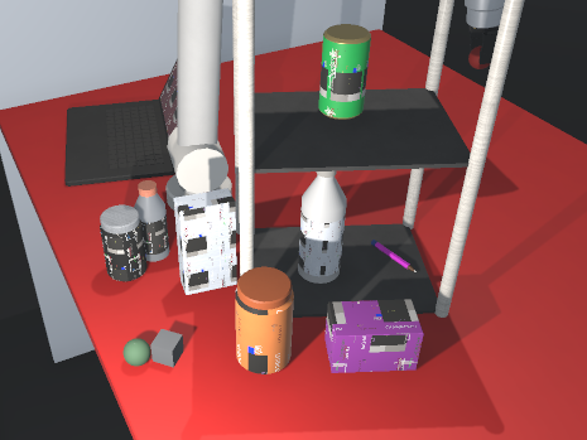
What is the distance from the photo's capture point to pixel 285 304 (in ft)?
2.966

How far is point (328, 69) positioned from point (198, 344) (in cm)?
44.3

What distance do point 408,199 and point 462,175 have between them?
0.779 ft

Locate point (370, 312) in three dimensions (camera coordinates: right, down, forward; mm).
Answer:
(108, 130, 972)

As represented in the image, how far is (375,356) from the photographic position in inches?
37.88

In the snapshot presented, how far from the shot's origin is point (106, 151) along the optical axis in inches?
55.72

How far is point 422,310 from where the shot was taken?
42.46 inches

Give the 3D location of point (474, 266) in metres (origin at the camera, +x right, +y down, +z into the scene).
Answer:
(0.303, 0.079, 1.179)

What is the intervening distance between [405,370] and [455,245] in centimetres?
19.1

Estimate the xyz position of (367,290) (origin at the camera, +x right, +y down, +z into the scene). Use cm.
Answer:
(11.9, 11.4, 111.0)

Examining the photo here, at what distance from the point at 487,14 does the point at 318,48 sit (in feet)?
2.426

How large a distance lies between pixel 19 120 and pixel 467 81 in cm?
110.5

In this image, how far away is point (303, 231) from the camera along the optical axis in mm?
1076

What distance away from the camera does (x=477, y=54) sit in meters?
1.299

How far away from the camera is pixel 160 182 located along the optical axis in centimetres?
135.2

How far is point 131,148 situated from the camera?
1.429 m

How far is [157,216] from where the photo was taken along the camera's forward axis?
1.103 metres
